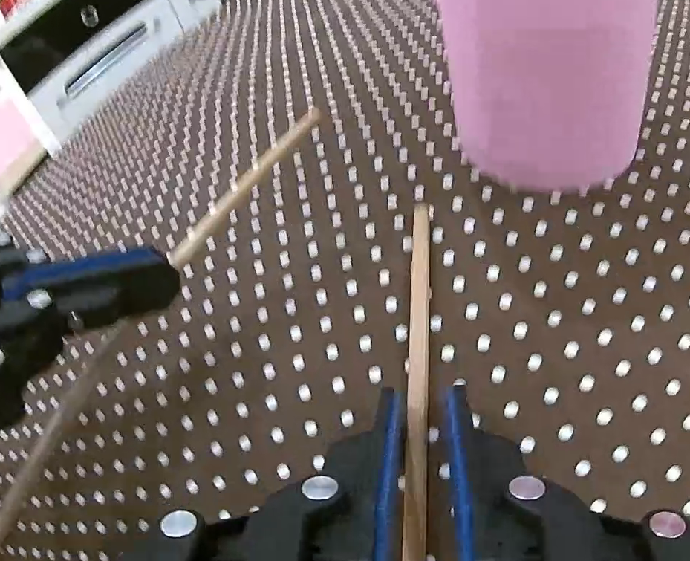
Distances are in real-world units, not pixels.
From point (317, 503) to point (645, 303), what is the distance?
11.2 cm

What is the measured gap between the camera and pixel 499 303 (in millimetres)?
137

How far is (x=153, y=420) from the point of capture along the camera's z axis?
0.152 meters

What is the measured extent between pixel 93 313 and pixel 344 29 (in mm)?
263

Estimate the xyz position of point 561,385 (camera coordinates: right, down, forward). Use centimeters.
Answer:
(6.0, 3.0, 11.5)

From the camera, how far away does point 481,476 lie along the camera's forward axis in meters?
0.079

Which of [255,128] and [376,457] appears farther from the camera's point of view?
[255,128]

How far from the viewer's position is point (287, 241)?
181 millimetres

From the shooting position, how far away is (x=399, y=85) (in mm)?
225

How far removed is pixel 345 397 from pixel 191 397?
0.190ft

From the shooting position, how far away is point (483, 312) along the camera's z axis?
0.137 m

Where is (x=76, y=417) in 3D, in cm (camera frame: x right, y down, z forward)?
(-11.8, 5.6, 16.6)

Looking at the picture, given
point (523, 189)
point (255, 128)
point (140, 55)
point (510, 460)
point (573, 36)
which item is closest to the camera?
point (510, 460)

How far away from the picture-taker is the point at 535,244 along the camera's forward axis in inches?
5.69

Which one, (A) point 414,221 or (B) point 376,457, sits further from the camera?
(A) point 414,221

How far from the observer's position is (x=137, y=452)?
0.482 feet

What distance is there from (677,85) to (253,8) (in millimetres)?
381

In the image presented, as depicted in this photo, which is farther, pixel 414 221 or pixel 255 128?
pixel 255 128

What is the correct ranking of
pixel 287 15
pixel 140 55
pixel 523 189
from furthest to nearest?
1. pixel 140 55
2. pixel 287 15
3. pixel 523 189

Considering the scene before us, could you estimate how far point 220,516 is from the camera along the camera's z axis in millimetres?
124

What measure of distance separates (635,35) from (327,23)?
0.250m

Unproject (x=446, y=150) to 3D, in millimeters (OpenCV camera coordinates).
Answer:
(41, -55, 184)

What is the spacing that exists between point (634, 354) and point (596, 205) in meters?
0.061
